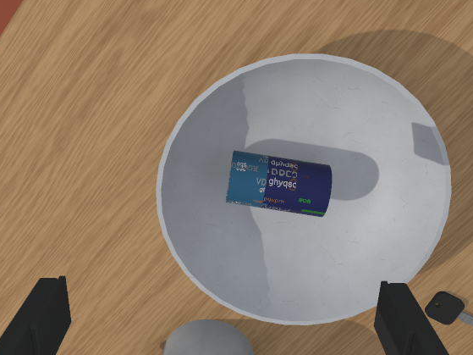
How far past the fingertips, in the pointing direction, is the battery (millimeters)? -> ~111 millimeters
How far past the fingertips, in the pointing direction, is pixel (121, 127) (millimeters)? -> ~155 millimeters
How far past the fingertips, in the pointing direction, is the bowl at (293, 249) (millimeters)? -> ~137 millimeters
